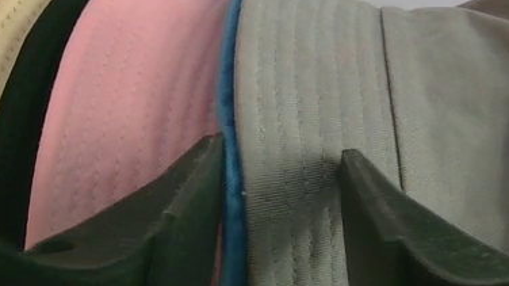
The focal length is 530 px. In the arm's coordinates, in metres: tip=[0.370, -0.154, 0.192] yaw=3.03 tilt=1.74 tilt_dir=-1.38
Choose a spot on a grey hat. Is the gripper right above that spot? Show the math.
Grey hat: pixel (500, 106)
Where the gripper would land: (281, 153)
Gap right in the image ≈ 0.028 m
Gap up in the image ≈ 0.018 m
Image right, in the arm's axes = (cos(yaw), sin(yaw)) = (cos(3.03), sin(3.03)) = (-0.994, 0.111)
Image up, in the arm's axes = (-sin(yaw), cos(yaw)) = (-0.111, -0.994)
Move = gap right × image right + gap up × image up = 0.028 × (-0.994, 0.111) + 0.018 × (-0.111, -0.994) = (-0.030, -0.015) m
New position = tip + move = (0.370, -0.154) + (-0.030, -0.015) = (0.340, -0.169) m
Distance to move = √((-0.030)² + (-0.015)²) = 0.034 m
Lined up (within 0.02 m)? 0.034 ≥ 0.02, so no
